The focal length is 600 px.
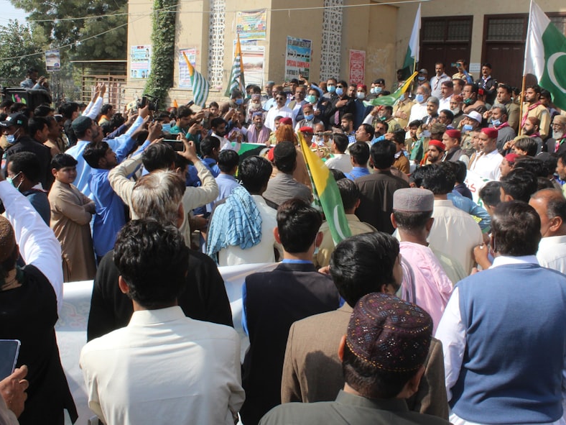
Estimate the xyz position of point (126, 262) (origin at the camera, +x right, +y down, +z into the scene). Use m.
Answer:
(-0.57, 0.18, 2.21)

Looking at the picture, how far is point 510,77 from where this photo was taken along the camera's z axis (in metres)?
16.8

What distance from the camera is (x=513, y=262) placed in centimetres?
267

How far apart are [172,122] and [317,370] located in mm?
8325

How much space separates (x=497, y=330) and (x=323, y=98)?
11.4 m

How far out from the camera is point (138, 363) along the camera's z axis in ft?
6.72

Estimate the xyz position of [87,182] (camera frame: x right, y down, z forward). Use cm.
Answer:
(-189, -29, 589)

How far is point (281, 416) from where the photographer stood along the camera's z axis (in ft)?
5.57

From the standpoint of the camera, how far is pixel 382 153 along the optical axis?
526 centimetres

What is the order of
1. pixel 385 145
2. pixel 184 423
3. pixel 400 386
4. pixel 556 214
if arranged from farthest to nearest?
pixel 385 145 → pixel 556 214 → pixel 184 423 → pixel 400 386

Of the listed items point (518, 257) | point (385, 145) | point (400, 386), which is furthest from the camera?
point (385, 145)

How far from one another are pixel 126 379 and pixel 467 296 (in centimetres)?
144

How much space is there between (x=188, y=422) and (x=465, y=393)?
4.08 feet

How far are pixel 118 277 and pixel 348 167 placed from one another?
4452 millimetres

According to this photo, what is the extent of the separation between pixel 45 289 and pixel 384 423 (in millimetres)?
1630

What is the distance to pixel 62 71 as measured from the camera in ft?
114

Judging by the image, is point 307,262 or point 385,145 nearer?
point 307,262

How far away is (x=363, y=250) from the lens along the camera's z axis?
8.01 ft

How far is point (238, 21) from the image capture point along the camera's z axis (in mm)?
17729

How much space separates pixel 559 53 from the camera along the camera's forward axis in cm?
809

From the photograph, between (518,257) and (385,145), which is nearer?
(518,257)

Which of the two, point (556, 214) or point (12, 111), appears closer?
point (556, 214)

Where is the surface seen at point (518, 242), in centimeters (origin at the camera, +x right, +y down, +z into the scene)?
(106, 14, 270)
